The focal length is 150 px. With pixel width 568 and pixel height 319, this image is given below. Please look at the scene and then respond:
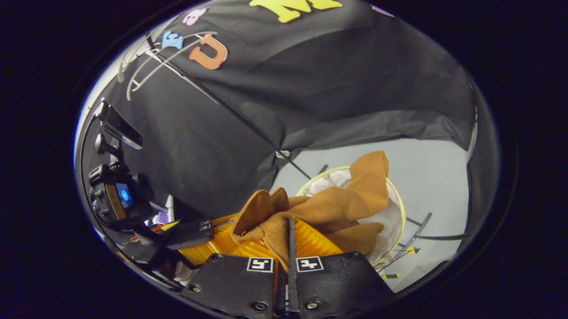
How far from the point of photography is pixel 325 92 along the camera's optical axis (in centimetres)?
64.3

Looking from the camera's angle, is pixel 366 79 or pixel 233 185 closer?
pixel 366 79

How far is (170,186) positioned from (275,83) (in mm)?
1131

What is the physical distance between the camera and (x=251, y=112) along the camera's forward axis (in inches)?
31.12

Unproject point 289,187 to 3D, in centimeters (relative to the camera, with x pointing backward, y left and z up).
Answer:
(-109.9, -3.8, -22.4)

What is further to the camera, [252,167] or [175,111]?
[252,167]

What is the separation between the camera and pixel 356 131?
32.50 inches

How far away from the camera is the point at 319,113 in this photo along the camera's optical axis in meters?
0.782

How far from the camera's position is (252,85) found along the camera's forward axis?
0.649m

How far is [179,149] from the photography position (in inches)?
35.16

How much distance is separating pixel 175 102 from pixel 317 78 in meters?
0.864

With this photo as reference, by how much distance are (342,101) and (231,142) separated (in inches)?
30.72

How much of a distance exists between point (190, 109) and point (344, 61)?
3.015ft

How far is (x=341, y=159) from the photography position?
898 millimetres

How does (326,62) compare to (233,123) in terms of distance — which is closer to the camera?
(326,62)

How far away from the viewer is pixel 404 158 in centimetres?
60.0

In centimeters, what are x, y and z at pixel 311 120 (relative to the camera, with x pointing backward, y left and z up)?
(-85.1, -16.9, 30.2)

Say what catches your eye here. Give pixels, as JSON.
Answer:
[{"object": "brown garment", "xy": [337, 208]}, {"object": "hamper", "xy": [399, 208]}]
